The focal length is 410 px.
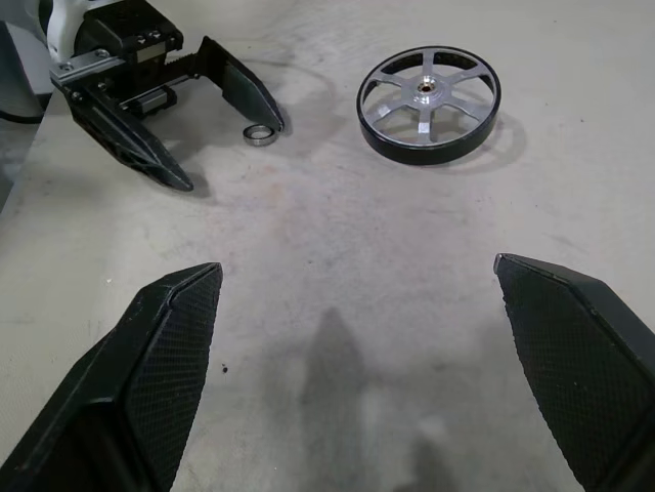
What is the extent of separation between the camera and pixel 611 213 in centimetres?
20.0

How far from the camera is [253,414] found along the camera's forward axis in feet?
0.50

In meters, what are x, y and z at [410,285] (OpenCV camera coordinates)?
(0.041, 0.018, 0.184)

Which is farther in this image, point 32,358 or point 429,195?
point 429,195

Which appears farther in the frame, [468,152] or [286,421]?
[468,152]

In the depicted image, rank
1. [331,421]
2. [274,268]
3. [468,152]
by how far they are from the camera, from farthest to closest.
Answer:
[468,152] → [274,268] → [331,421]

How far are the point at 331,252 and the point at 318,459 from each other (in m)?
0.09

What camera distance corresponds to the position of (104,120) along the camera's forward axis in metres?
0.21

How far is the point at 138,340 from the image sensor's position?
0.06 metres

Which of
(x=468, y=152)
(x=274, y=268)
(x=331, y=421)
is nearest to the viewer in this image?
(x=331, y=421)

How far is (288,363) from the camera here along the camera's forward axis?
6.45 inches

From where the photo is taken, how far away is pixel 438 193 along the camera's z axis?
8.61 inches

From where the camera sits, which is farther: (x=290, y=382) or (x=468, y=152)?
(x=468, y=152)

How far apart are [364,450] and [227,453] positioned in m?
0.05

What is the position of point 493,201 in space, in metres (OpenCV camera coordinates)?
(0.090, -0.023, 0.212)

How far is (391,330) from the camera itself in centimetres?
17.1

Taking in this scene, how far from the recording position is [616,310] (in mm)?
68

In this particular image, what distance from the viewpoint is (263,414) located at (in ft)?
0.50

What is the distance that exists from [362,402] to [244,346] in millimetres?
54

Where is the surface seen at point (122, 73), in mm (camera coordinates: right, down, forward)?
(-109, -94, 219)

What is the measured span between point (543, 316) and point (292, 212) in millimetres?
152

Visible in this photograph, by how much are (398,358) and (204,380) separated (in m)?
0.10

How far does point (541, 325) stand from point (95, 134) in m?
0.23
